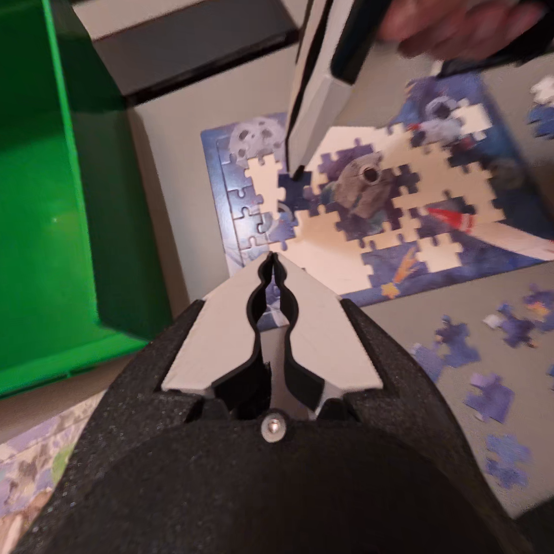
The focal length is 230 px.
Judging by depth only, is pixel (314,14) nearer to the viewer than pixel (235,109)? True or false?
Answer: true
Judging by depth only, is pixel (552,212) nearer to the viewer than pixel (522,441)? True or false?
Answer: false
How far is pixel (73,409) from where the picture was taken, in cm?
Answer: ~19.8 centimetres
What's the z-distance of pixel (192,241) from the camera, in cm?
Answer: ~22.4 centimetres
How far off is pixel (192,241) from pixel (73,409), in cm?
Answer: ~17.5 centimetres
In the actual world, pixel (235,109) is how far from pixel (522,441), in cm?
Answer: ~39.5 centimetres
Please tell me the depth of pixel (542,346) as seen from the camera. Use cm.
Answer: ~19.3 centimetres
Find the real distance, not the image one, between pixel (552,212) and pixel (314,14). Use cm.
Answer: ~26.1 centimetres
